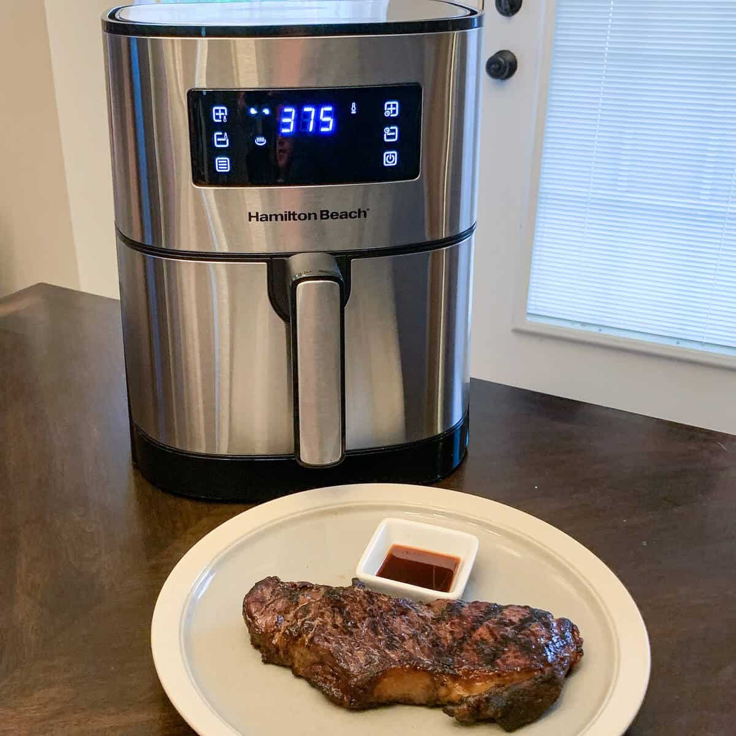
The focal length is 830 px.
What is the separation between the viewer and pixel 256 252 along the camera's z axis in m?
0.65

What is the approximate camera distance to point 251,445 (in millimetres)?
711

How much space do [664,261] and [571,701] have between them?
1.51m

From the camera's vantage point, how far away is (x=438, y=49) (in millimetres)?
633

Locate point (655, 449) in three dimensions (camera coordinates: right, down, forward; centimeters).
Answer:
(29, 8, 82)

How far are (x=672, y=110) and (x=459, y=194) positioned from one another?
48.7 inches

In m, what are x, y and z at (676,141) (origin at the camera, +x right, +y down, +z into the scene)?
(0.65, -0.48, 1.75)

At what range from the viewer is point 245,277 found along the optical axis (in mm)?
657

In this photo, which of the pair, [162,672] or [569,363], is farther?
[569,363]

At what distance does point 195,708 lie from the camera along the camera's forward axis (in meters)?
0.48

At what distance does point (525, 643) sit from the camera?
51cm

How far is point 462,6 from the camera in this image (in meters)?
0.73

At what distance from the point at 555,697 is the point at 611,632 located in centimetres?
7

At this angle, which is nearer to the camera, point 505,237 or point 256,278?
point 256,278

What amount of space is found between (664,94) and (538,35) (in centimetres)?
30

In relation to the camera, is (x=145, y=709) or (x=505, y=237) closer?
(x=145, y=709)

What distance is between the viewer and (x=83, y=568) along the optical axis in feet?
2.14

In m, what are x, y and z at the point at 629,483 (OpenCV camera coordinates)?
(0.24, 0.11, 0.77)

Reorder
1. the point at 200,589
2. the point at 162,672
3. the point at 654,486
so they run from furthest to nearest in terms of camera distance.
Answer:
the point at 654,486 → the point at 200,589 → the point at 162,672

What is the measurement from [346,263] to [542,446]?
0.30 metres

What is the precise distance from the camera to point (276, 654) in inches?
21.1

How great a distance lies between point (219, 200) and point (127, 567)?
0.30 m

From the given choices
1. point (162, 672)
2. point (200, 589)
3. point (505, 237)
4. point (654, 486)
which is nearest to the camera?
point (162, 672)
